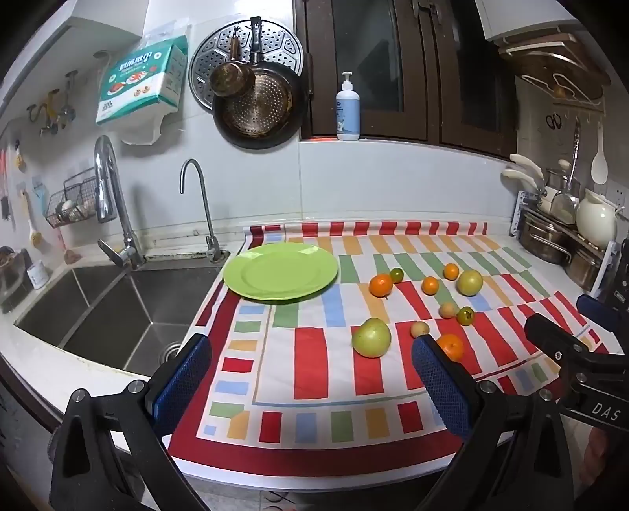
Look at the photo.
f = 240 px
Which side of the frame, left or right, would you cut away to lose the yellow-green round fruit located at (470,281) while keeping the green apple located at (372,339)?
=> right
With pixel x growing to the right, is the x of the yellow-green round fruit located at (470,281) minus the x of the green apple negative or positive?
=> positive
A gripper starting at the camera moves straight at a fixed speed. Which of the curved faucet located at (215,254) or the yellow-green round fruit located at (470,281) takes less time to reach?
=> the yellow-green round fruit
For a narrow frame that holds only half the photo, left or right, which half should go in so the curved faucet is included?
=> left
